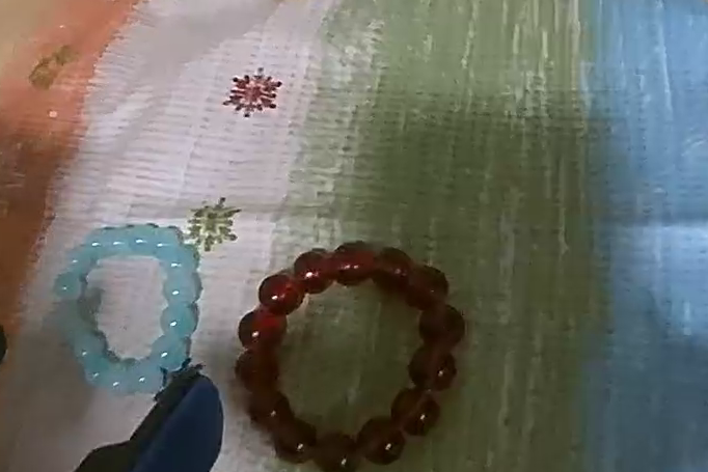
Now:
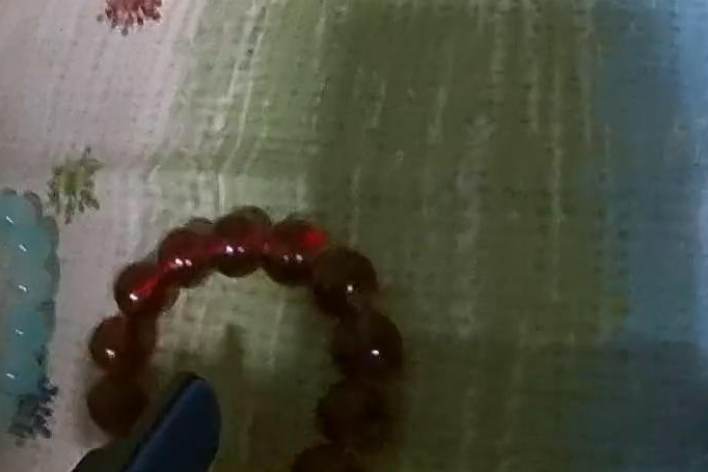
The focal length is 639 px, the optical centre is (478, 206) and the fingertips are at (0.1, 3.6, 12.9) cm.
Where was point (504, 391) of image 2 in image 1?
[530, 354]
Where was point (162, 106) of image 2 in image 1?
[284, 171]
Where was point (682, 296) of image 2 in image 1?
[644, 294]
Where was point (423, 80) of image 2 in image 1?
[475, 163]
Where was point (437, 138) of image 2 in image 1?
[485, 200]
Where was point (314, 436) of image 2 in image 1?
[405, 383]
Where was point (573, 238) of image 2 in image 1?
[573, 259]
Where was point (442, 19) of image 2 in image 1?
[486, 122]
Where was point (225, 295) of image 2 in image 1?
[340, 297]
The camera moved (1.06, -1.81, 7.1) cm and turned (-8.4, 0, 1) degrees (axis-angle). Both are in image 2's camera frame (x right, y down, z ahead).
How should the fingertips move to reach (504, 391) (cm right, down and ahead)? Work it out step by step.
Same point in image 1: (530, 354)
Lens distortion: small
Without the rotation = (530, 354) rotated by (8.4, 0, -1) degrees = (531, 257)
Shift in y = 257 - 391 = -134 px
Pixels from centre = 257 - 206 = 51 px
Depth = (focal length * move down - pixels from centre * move ahead) / shift = (639 * (-1.81) - 51 * 7.1) / (-134) = (-1156.59 - 362.1) / (-134) = -1518.69 / (-134) = 11.3 cm
Right of the camera = (x - centre x) * depth / focal length = (504 - 478) * 11.3 / 639 = 0.5 cm
Down from the camera = (y - centre y) * depth / focal length = (391 - 206) * 11.3 / 639 = 3.3 cm
From the fingertips = (right, down, depth) - fingertips = (0.5, 3.3, 11.3) - (0.1, 3.6, 12.9) = (0.4, -0.3, -1.6) cm
Between the fingers? yes
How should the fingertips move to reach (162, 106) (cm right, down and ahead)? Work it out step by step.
Same point in image 1: (284, 171)
Lens distortion: too large to triangulate
Depth by eye ~ 14.8 cm
Right of the camera ~ -8.1 cm
Down from the camera ~ -2.6 cm
From the fingertips = (right, down, depth) - fingertips = (-8.1, -2.6, 14.8) - (0.1, 3.6, 12.9) = (-8.2, -6.2, 1.9) cm
Between the fingers? no
